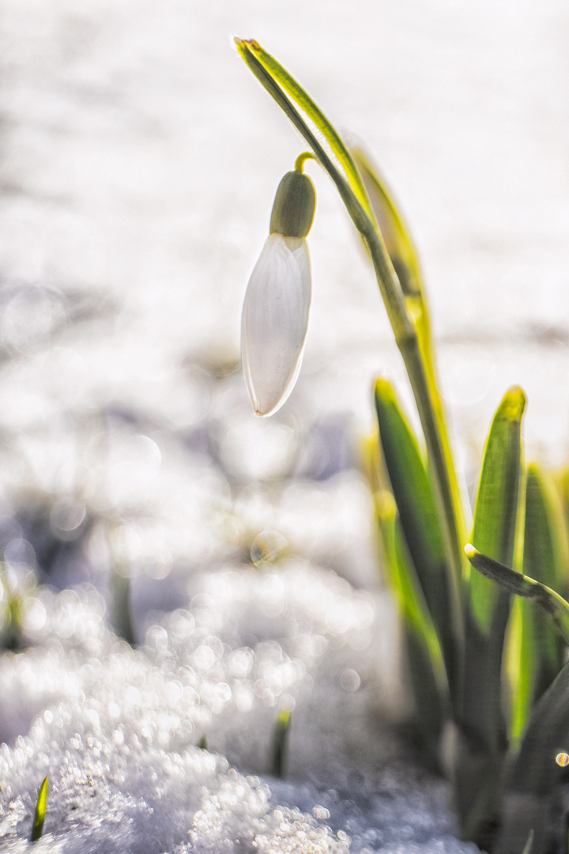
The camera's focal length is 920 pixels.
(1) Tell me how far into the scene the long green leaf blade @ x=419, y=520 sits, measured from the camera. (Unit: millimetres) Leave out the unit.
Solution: 87
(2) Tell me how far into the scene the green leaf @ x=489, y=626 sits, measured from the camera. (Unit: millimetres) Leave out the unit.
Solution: 81
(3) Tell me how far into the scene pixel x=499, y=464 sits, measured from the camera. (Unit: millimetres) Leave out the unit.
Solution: 78
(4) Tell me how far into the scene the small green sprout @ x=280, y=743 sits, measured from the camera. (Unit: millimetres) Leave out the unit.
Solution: 87
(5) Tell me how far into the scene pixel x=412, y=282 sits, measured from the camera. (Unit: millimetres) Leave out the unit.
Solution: 91
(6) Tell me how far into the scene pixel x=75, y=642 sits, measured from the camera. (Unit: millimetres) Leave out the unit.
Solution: 118
